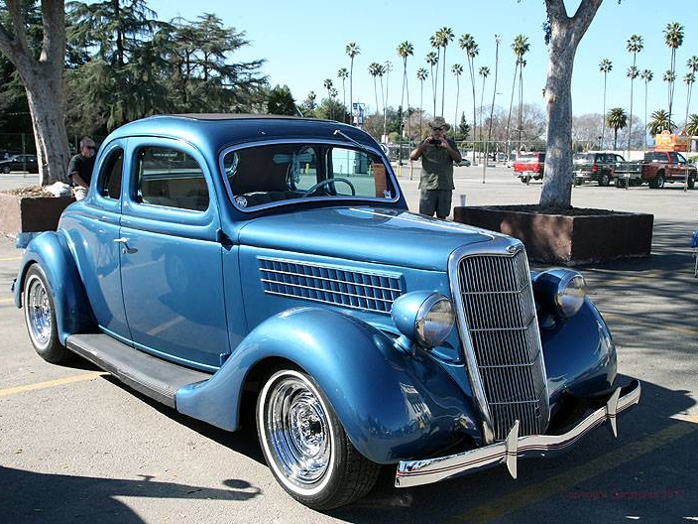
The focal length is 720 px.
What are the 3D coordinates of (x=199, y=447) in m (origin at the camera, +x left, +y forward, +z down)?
(0.85, 4.10, 1.05)

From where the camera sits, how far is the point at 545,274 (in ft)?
13.5

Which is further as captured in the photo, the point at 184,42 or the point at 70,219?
the point at 184,42

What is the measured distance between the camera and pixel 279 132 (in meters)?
4.55

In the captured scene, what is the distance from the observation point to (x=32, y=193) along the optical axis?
40.1 feet

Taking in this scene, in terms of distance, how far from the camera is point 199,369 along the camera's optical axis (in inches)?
171

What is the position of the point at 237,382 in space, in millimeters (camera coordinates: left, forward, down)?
(553, 3572, 597)

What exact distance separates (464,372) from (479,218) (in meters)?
7.60

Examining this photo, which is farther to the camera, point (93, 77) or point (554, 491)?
point (93, 77)

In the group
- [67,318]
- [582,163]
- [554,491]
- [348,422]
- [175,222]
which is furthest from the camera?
[582,163]

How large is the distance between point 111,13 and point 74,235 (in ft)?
131

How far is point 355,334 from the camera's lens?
10.6 ft

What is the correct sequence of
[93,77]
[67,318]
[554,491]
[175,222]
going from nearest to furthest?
[554,491]
[175,222]
[67,318]
[93,77]

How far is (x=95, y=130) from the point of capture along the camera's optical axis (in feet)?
163

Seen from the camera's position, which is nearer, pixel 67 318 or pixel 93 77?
pixel 67 318

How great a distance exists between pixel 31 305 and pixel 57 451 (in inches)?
84.3

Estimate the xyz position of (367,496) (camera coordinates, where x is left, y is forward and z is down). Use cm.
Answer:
(-9, 342, 111)

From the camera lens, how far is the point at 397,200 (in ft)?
15.9

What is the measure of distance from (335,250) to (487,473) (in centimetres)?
143

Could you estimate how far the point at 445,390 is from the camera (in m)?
3.24

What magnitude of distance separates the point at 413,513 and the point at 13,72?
56346mm

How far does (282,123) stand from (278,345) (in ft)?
6.01

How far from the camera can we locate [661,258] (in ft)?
34.4
